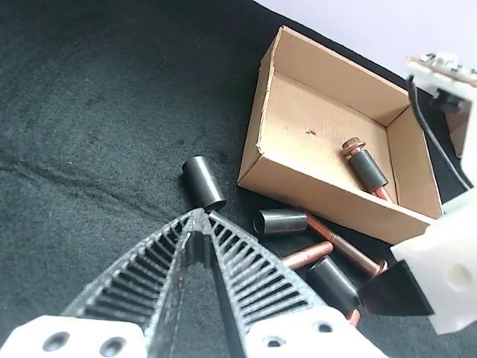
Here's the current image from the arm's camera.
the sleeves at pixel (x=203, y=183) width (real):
18 millimeters.
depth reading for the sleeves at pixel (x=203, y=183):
198 millimeters.
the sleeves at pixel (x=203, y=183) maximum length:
34 millimeters.
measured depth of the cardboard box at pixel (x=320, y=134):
294 millimeters.
